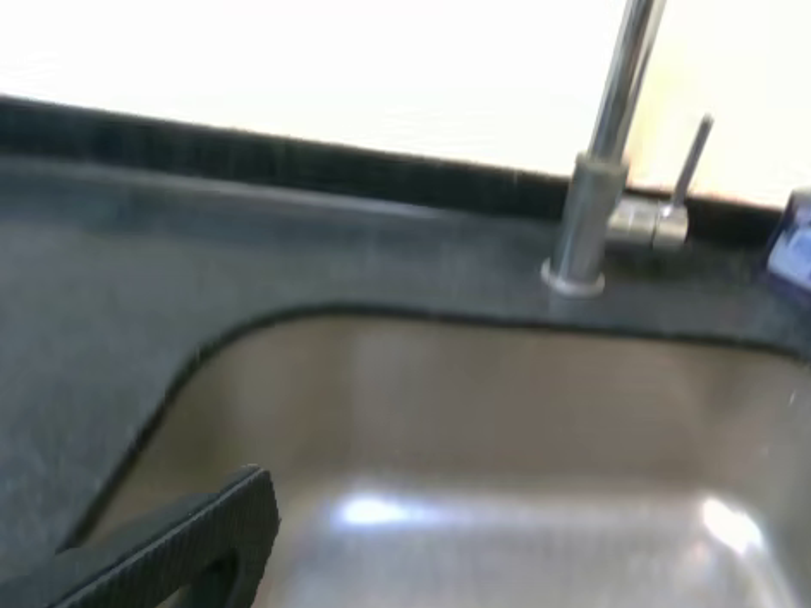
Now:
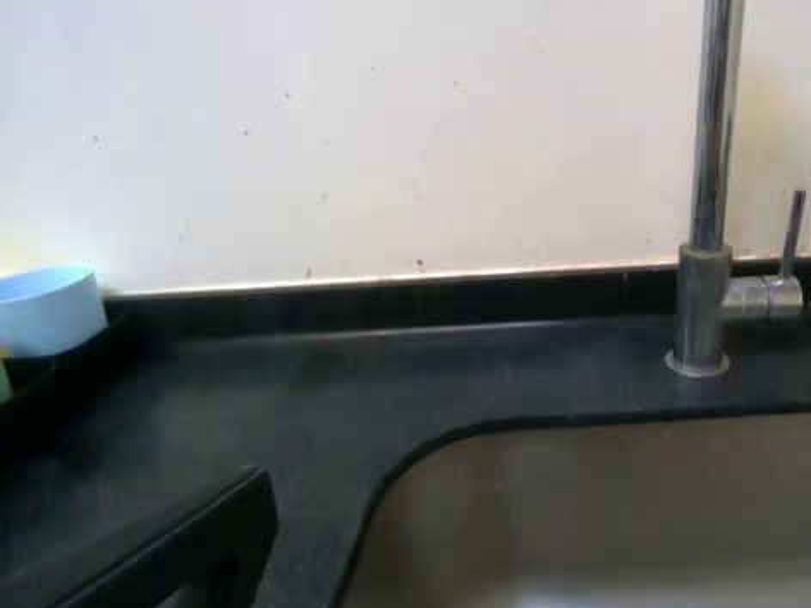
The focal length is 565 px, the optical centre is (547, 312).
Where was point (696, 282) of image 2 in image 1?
[588, 193]
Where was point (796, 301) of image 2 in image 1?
[680, 231]
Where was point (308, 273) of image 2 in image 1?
[132, 103]
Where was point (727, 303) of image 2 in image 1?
[614, 220]
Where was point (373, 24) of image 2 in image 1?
out of view
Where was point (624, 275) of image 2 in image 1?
[515, 176]
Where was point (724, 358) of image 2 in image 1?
[600, 277]
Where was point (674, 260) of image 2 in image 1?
[568, 171]
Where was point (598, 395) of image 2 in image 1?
[466, 294]
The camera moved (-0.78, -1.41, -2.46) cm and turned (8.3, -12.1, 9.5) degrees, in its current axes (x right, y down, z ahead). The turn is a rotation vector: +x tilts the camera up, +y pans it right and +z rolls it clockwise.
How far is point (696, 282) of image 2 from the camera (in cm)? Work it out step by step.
In image 1: (588, 193)
Lens distortion: small
With the camera's turn undone = (588, 193) rotated by (-8.3, 12.1, -9.5) degrees = (695, 259)
Disparity in y = 259 - 282 = -23 px
Pixels from centre = 259 - 312 = -53 px
Depth = (focal length * move down - pixels from centre * move ahead) / disparity = (565 * (-1.41) - (-53) * (-2.46)) / (-23) = (-796.65 - 130.38) / (-23) = -927.03 / (-23) = 40.3 cm
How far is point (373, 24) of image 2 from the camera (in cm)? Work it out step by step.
In image 1: out of view, so can't triangulate
Depth by eye ≈ 42.1 cm
